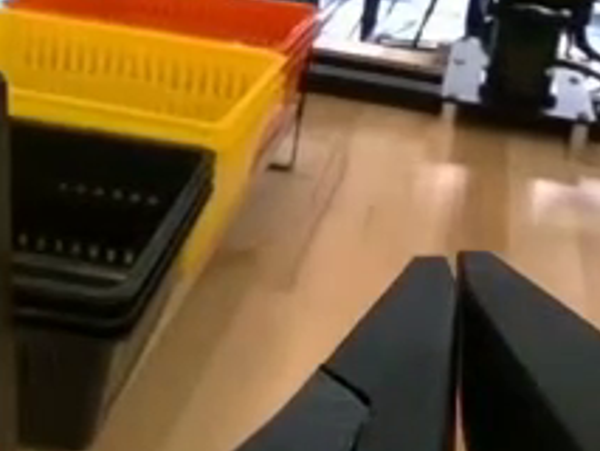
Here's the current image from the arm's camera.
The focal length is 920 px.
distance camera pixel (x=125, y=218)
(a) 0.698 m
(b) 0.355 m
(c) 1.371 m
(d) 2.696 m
b
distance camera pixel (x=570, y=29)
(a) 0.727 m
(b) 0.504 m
a
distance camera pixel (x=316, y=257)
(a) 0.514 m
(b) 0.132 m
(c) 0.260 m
a
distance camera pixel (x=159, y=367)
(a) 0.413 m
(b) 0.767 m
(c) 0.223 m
a
